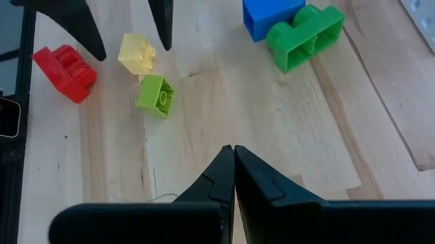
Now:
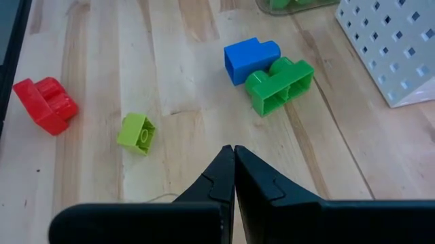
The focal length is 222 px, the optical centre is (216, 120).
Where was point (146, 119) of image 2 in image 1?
[164, 82]
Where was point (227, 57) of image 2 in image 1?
[246, 11]
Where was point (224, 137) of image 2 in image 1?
[245, 97]
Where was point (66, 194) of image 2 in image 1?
[93, 157]
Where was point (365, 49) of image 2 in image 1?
out of view
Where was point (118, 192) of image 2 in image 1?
[142, 155]
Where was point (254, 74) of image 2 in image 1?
[276, 27]
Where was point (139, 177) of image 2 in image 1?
[161, 139]
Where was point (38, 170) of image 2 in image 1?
[66, 136]
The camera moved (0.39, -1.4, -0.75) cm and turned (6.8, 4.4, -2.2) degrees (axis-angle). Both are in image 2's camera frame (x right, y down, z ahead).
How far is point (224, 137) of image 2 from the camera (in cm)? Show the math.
Match in image 1: (245, 97)
Lens distortion: small
Without the rotation = (245, 97) rotated by (-6.8, -4.4, 2.2) degrees = (228, 124)
Disparity in y = 124 - 137 = -13 px
Pixels from centre = 124 - 120 = 4 px
Depth = (focal length × move down - pixels from centre × move ahead) / disparity = (222 × (-1.4) - 4 × (-0.75)) / (-13) = (-310.8 - (-3)) / (-13) = -307.8 / (-13) = 23.7 cm
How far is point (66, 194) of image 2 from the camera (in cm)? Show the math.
Match in image 1: (93, 157)
Lens distortion: small
Without the rotation = (93, 157) rotated by (-6.8, -4.4, 2.2) degrees = (64, 182)
Disparity in y = 182 - 194 = -12 px
Pixels from centre = 182 - 120 = 62 px
Depth = (focal length × move down - pixels from centre × move ahead) / disparity = (222 × (-1.4) - 62 × (-0.75)) / (-12) = (-310.8 - (-46.5)) / (-12) = -264.3 / (-12) = 22.0 cm
